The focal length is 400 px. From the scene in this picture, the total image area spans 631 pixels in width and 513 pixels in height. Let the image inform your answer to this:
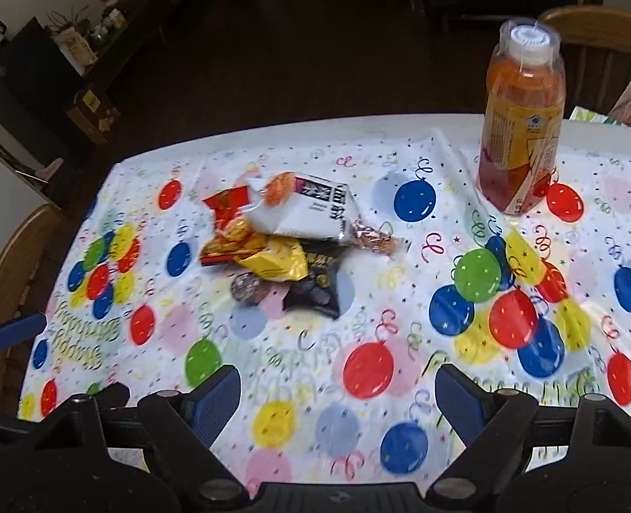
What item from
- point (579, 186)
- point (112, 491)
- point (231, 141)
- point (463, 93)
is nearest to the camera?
point (112, 491)

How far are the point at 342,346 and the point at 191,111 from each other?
187.3cm

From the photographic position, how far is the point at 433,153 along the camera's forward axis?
407 mm

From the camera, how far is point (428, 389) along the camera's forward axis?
30.7 centimetres

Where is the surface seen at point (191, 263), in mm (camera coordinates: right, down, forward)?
(-143, 7, 447)

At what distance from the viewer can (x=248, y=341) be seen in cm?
37.9

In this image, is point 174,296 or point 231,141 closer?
point 174,296

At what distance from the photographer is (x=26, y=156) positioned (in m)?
1.96

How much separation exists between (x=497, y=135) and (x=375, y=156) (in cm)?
17.2

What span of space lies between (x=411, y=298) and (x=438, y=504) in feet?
1.01

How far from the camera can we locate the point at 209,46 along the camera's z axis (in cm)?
222.8

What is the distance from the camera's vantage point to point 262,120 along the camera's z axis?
1672 millimetres

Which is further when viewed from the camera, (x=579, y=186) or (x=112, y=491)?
(x=579, y=186)

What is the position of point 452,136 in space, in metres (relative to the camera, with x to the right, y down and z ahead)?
(0.153, -0.138, 0.419)

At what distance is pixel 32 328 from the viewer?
235 millimetres

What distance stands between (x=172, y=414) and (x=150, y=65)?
9.553ft

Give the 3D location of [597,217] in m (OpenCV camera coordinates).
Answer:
(0.278, -0.042, 0.323)

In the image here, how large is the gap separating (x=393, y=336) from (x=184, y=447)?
0.950ft

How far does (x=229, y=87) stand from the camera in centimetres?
189.3

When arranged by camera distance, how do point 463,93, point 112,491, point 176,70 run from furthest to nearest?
point 176,70 → point 463,93 → point 112,491

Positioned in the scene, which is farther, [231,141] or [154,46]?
[154,46]

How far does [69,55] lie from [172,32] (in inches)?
37.85

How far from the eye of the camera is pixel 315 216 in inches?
14.34
